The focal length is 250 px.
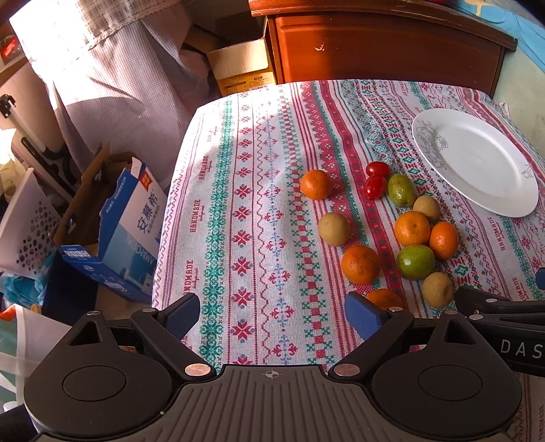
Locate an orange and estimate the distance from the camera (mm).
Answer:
[385, 298], 159 mm

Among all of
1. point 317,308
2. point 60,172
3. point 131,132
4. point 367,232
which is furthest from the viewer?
point 60,172

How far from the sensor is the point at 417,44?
0.277 m

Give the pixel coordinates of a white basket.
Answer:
(24, 228)

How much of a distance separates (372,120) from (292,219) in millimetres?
190

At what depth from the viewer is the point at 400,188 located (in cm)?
21.4

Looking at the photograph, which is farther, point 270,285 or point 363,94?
point 363,94

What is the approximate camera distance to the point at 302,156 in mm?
272

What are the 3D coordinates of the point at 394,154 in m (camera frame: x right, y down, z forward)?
(0.142, -0.095, 0.265)

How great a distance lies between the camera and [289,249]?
0.711 ft

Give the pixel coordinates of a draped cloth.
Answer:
[112,71]

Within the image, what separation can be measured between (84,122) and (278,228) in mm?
483

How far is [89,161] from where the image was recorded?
46.9 centimetres

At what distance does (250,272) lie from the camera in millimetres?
214

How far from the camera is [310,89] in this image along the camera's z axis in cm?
34.3

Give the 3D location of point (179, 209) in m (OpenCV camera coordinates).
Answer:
(-0.101, -0.028, 0.258)

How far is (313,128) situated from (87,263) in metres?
0.440

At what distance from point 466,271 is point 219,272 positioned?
0.727 ft

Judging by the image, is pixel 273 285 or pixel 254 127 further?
pixel 254 127

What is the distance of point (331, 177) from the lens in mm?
260
